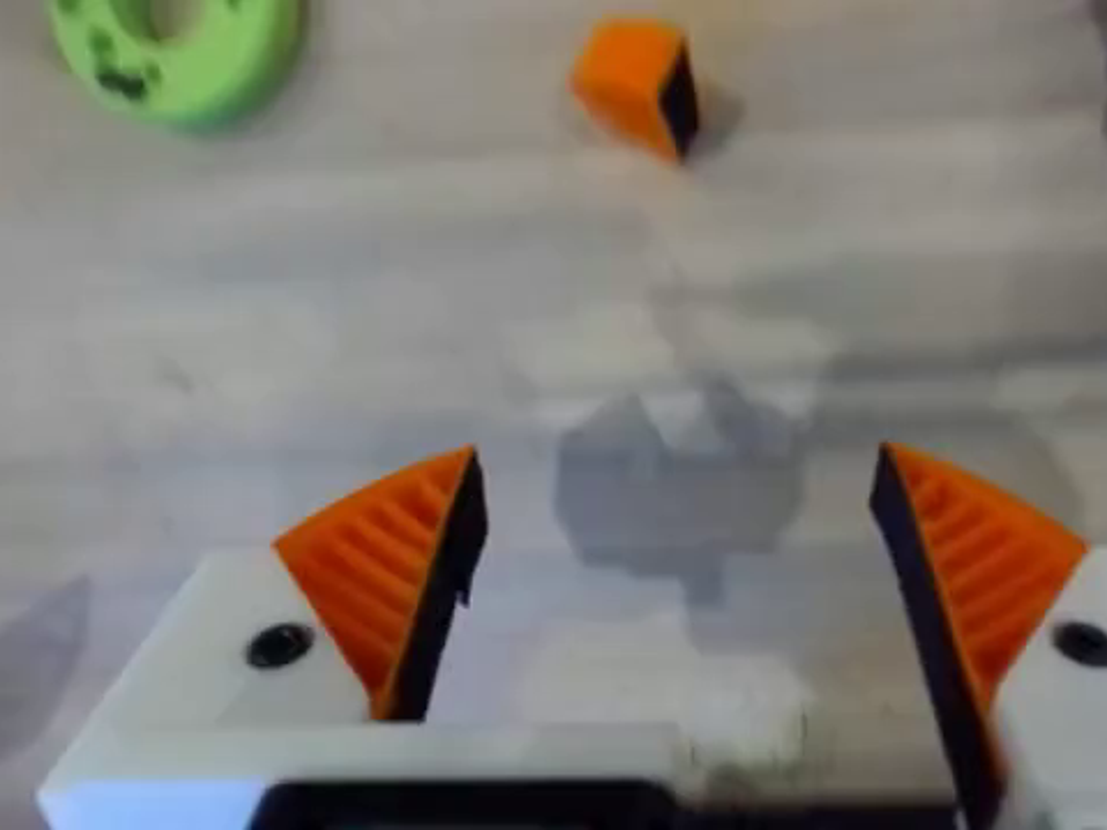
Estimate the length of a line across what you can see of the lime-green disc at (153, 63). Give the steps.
True size ≈ 8.0 cm
Edges: (68, 63), (291, 63)
Size in pixels = 291 - 68 = 223 px
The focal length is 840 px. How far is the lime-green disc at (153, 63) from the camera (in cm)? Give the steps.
Depth = focal length * true size / size in pixels = 840 * 8.0 / 223 = 30.1 cm
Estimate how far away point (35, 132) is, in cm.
33.4
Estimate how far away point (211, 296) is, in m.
0.334
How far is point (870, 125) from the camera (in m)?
0.303
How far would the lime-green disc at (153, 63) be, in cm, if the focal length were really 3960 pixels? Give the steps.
Depth = focal length * true size / size in pixels = 3960 * 8.0 / 223 = 142.1 cm
